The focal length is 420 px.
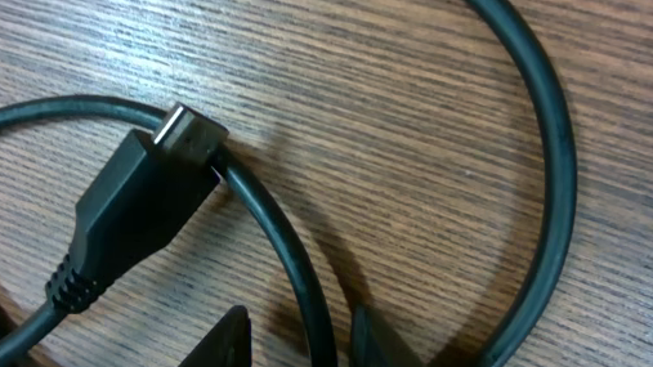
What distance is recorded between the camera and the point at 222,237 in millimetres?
104

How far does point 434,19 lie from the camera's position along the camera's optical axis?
9.3cm

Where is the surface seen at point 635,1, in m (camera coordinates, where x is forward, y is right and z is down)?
(0.087, 0.063, -0.037)

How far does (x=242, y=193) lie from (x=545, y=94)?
0.218 feet

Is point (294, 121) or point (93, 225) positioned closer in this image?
point (93, 225)

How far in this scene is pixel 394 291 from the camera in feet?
0.323

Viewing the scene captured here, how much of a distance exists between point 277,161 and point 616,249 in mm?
76

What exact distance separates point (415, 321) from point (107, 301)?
0.265 feet

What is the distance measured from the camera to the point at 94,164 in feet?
0.357

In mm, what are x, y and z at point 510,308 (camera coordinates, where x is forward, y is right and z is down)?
(94, 40, 27)

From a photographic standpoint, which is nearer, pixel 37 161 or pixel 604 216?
pixel 604 216

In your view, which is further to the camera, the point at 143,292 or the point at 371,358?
the point at 143,292

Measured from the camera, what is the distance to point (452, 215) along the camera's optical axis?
95 millimetres

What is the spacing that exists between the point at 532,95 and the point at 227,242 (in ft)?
0.253

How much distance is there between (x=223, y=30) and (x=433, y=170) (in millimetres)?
61

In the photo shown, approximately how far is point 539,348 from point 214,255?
7.8 cm

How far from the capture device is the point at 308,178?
100 millimetres

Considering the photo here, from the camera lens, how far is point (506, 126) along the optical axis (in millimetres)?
92

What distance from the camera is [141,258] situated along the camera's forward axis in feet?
0.298

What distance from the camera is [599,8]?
0.288 feet

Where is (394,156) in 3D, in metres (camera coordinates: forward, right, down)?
(0.096, 0.015, -0.006)
